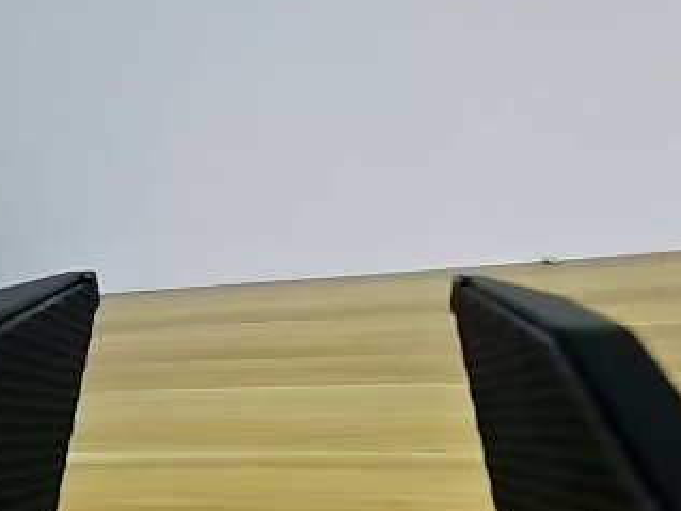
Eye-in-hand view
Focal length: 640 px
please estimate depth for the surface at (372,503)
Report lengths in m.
0.437 m
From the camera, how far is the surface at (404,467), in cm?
47.3 cm
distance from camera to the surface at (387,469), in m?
0.471 m
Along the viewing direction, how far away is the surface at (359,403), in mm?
566 mm
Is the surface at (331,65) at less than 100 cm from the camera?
Yes
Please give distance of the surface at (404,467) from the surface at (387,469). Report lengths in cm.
1.2 cm
